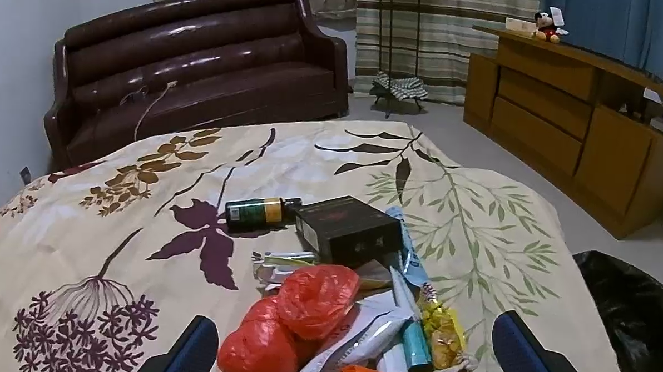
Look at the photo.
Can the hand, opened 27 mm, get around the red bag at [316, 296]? nope
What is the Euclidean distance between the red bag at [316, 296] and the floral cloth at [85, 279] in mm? 233 mm
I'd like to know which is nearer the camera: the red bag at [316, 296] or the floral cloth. the red bag
